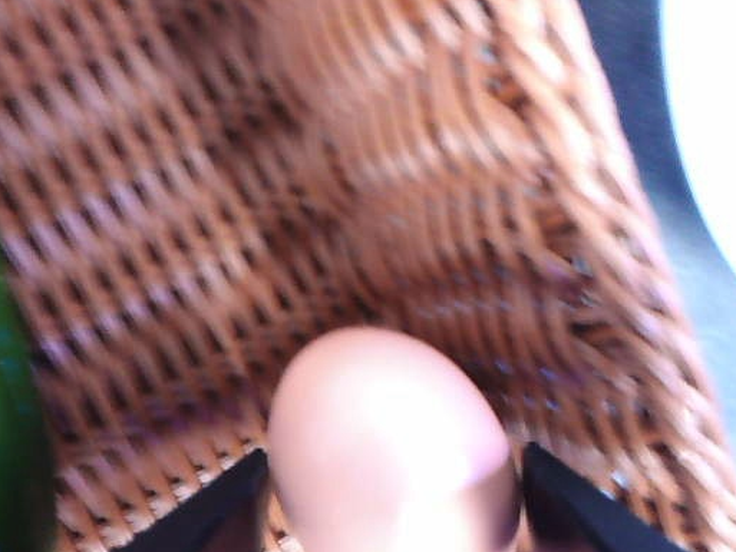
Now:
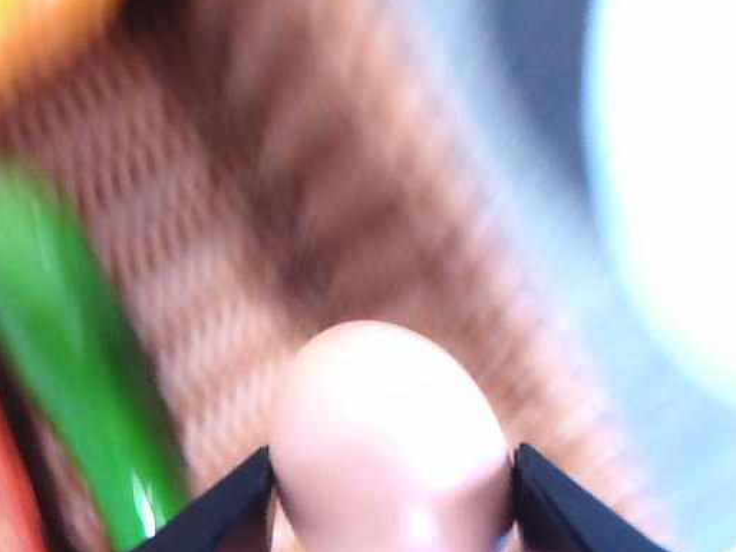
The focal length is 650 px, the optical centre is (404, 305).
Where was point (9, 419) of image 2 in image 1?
out of view
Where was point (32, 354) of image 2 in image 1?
out of view
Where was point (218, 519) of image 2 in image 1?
on the gripper
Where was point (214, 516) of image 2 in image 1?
on the gripper
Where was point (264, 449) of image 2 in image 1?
on the gripper
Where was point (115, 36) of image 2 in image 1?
out of view
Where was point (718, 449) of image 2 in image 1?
out of view
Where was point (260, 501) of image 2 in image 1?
on the gripper
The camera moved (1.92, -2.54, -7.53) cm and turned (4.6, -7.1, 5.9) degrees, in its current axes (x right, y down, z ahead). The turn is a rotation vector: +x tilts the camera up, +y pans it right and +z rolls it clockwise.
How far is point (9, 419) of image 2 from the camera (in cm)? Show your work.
In image 1: out of view, so can't triangulate
Estimated depth ≈ 17.8 cm
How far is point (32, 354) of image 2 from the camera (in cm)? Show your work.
In image 1: out of view, so can't triangulate
Estimated depth ≈ 16.9 cm
